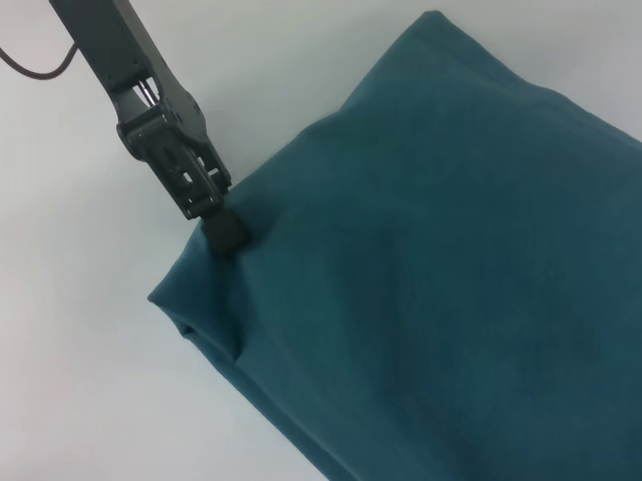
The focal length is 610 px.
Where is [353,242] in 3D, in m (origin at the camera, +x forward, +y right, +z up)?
(0.313, 0.013, 0.000)

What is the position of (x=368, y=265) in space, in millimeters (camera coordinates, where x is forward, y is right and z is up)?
(307, 21, -12)

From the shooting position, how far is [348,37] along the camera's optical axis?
41.4 centimetres

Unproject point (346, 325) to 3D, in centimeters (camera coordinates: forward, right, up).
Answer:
(29.0, 0.9, -4.0)

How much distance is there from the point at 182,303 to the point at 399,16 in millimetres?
246

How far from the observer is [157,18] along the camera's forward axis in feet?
1.48

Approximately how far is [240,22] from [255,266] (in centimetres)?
20.7

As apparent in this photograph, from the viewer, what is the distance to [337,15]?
1.393ft

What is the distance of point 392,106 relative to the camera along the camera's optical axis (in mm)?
356

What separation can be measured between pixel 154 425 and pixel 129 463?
21 mm

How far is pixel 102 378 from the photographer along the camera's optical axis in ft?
1.11

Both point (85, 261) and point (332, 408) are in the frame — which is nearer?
point (332, 408)

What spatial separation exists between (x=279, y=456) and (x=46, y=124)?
283 millimetres

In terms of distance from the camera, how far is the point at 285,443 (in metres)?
0.31

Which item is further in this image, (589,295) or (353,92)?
(353,92)

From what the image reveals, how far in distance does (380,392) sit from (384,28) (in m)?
0.25

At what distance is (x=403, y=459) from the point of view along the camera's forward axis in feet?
0.87

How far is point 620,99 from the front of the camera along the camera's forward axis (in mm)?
360

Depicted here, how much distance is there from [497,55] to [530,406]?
8.83 inches

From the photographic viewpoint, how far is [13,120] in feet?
1.42
